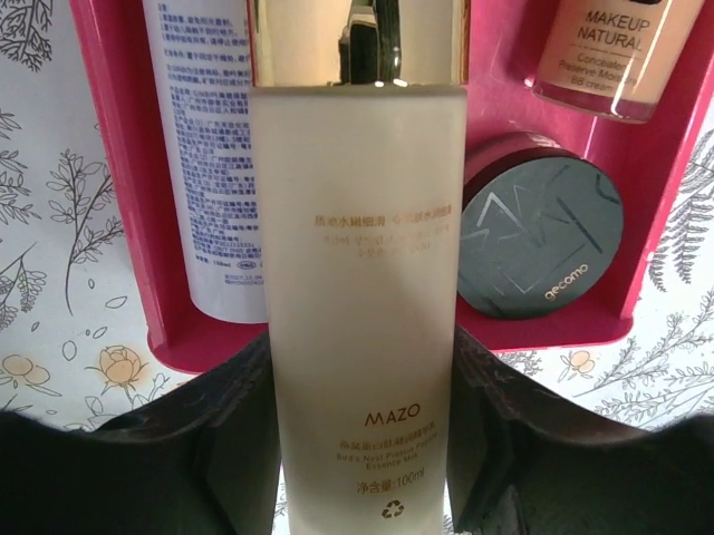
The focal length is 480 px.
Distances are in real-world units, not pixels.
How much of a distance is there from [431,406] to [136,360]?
146mm

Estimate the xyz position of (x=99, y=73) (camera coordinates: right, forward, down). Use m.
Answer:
(-0.061, 0.116, -0.046)

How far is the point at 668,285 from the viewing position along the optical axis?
0.220 meters

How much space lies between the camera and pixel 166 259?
149 millimetres

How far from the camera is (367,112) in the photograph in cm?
7.9

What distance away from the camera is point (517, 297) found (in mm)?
168

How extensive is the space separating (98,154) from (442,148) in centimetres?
13.1

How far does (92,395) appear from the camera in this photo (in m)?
0.209

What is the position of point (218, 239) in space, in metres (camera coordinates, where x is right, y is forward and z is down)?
(-0.037, 0.129, -0.008)

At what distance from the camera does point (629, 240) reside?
0.166 meters

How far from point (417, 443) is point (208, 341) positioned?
3.27 inches

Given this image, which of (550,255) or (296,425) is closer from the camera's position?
(296,425)

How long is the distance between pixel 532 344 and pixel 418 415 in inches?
2.89

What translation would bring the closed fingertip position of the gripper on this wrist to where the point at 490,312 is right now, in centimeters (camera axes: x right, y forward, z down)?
(4.3, 2.1, -0.4)

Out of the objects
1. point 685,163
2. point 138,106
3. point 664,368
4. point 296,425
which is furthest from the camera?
point 664,368

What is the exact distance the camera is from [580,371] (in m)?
0.238

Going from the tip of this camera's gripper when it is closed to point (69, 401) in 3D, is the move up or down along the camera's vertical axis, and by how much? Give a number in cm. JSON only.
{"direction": "down", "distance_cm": 3.7}

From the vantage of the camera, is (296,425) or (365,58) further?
(296,425)

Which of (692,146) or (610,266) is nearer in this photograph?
(692,146)

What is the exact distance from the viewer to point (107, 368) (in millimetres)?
203

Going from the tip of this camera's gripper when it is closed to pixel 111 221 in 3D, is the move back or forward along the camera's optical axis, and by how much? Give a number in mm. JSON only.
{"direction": "forward", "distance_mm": 27}

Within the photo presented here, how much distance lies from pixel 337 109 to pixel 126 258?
13.5 cm

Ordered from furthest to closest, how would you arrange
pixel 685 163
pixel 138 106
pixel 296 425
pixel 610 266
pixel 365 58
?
pixel 610 266, pixel 685 163, pixel 138 106, pixel 296 425, pixel 365 58

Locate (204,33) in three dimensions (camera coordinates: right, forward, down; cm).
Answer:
(-3.3, 10.6, -5.1)

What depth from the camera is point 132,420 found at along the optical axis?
2.85 inches

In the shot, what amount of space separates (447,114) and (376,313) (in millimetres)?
39

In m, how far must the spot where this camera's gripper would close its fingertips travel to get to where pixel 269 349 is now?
0.043
